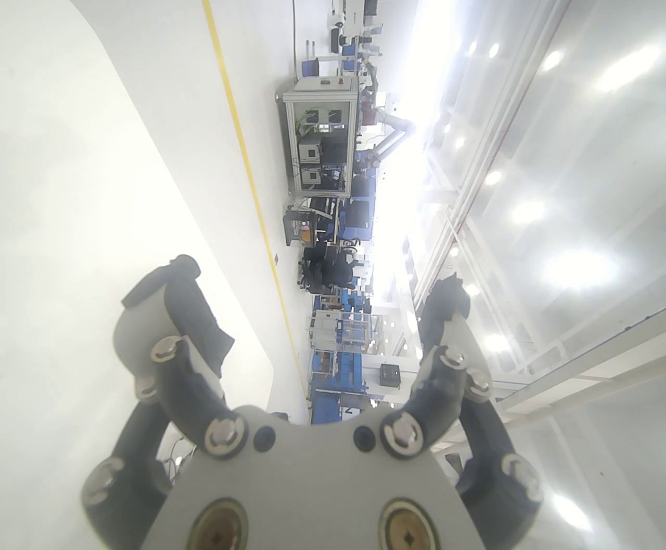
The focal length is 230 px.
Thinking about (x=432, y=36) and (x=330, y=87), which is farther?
(x=432, y=36)

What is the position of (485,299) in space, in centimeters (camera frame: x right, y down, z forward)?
(362.4, 57.2, 510.6)

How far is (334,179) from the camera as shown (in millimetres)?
3261

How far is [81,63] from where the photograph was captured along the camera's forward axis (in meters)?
0.269

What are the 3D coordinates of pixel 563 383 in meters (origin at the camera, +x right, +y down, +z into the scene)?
(3.321, 1.508, 3.176)

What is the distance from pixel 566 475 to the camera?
11.668 feet

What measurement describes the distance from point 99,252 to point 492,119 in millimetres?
6653

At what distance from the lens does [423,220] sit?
659.9cm

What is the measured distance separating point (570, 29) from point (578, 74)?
31.57 inches

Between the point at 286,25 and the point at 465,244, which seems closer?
the point at 286,25

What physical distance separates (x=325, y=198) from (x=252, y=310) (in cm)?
206.5

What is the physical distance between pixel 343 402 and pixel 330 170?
5122 mm

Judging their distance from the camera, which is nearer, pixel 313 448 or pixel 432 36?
pixel 313 448

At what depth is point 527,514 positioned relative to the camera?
0.061 m

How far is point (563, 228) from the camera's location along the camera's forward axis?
3451 mm

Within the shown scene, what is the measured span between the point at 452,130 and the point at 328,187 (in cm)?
499.0

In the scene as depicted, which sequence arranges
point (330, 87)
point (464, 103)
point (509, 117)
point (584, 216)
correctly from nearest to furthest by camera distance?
point (330, 87) < point (584, 216) < point (509, 117) < point (464, 103)

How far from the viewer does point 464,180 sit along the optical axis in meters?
5.602

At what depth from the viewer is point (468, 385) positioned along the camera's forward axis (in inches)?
3.26

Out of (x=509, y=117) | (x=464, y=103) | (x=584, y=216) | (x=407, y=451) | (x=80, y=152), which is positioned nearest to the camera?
(x=407, y=451)

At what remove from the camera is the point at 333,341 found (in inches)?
226.52

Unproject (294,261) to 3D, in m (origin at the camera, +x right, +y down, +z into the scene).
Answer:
(-0.458, -0.209, 4.048)

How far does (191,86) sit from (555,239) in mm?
4940
